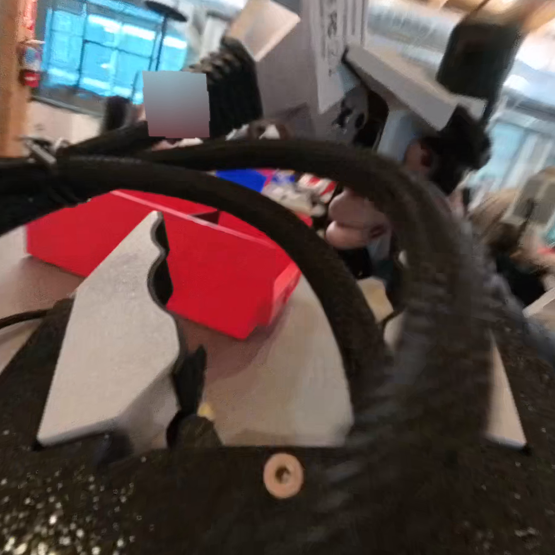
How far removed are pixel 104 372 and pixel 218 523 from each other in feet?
0.123

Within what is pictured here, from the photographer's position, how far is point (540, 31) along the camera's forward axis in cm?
371.4

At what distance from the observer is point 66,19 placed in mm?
4429

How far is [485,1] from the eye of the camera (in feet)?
12.071

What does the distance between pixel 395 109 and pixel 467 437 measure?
0.131 m

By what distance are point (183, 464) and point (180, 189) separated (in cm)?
5.8

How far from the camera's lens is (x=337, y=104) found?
0.463ft

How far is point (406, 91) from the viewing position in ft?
0.422

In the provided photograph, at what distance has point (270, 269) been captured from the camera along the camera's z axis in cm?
28.7

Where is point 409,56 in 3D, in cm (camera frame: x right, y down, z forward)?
(195.4, -330.3, 459.0)

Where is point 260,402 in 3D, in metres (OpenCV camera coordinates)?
(-0.013, 0.092, 0.264)

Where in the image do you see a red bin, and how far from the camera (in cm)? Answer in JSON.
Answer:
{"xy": [217, 259], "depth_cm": 29.9}

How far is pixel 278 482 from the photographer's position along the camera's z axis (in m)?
0.056

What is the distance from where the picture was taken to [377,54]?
117 millimetres
